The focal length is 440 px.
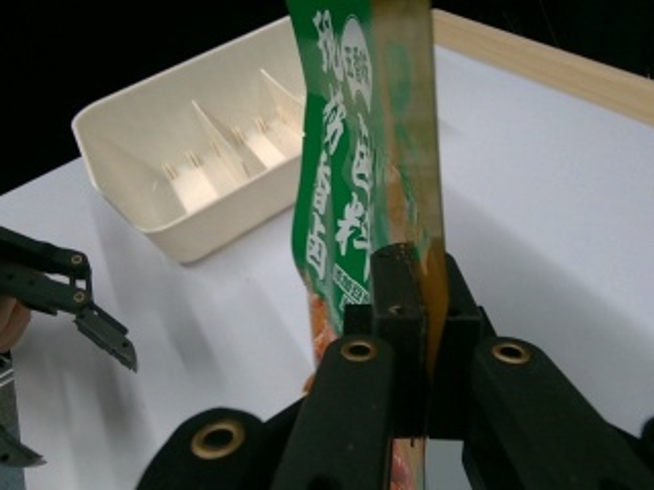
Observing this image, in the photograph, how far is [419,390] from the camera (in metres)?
0.079

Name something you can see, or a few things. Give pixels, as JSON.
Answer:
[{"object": "pouch", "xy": [364, 174]}]

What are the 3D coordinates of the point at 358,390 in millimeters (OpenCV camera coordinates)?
(5, 20, 62)

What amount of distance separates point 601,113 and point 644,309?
0.645 ft

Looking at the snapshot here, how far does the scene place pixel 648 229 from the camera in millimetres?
272

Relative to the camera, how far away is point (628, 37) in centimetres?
116.7

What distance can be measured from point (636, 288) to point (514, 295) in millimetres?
71

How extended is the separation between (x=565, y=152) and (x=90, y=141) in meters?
0.382

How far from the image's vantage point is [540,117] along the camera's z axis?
37.7 centimetres

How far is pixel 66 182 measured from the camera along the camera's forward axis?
493mm

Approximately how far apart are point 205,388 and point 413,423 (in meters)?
0.235

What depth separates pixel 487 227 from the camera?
1.018ft

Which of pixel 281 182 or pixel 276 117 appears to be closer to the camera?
pixel 281 182

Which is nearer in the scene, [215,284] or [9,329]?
[9,329]

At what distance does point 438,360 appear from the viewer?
7.6 centimetres

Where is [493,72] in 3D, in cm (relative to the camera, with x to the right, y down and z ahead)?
(17.2, -17.8, 44.4)

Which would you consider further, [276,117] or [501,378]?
[276,117]

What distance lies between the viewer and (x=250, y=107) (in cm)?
44.7
